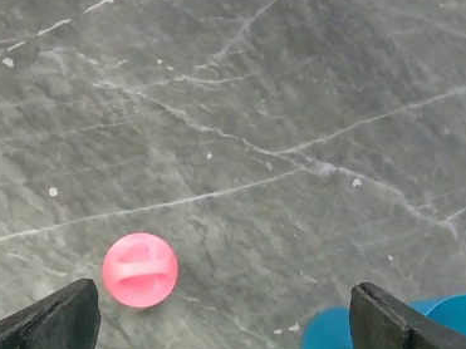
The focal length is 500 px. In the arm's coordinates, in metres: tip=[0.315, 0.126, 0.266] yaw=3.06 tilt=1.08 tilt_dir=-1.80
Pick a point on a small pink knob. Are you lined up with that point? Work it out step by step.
Small pink knob: pixel (140, 265)
Spot straight below the gripper: (154, 306)
Gap right in the picture ≈ -0.021 m
Gap up in the picture ≈ 0.018 m
Picture right, in the arm's axes = (cos(yaw), sin(yaw)) = (cos(3.06), sin(3.06)) = (-0.997, 0.082)
Picture up, in the arm's axes = (-sin(yaw), cos(yaw)) = (-0.082, -0.997)
Move = gap right * picture right + gap up * picture up = -0.021 * (-0.997, 0.082) + 0.018 * (-0.082, -0.997) = (0.019, -0.020) m
Goal = tip + move = (0.315, 0.126) + (0.019, -0.020) = (0.334, 0.106) m
Distance to move = sqrt(0.019^2 + (-0.020)^2) = 0.028 m
Lined up (within 0.02 m)? 0.028 >= 0.02, so no
